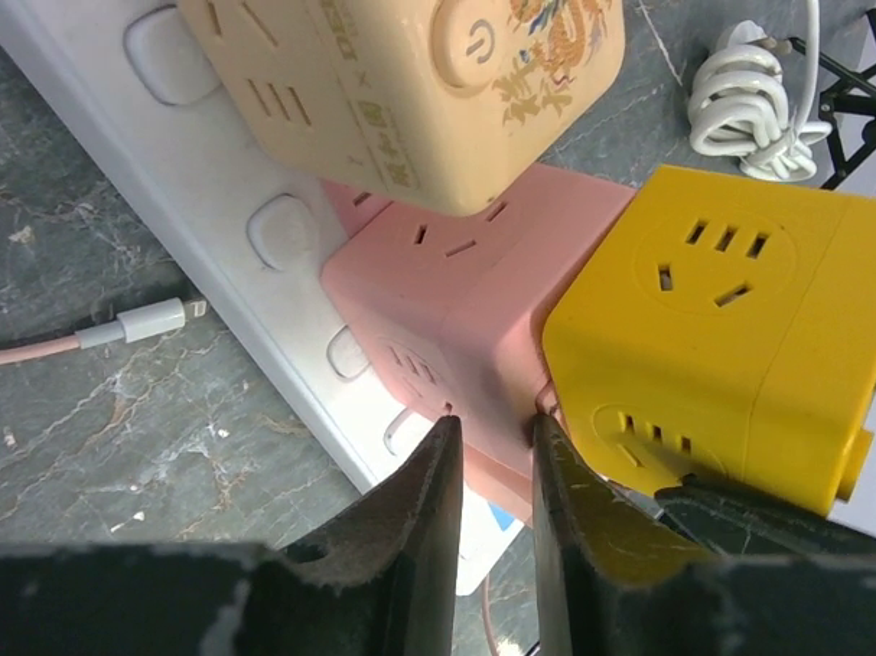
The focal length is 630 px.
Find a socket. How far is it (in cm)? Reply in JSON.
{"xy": [722, 325], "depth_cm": 11.6}
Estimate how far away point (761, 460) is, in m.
0.113
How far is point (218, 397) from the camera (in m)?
0.182
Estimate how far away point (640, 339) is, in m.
0.119
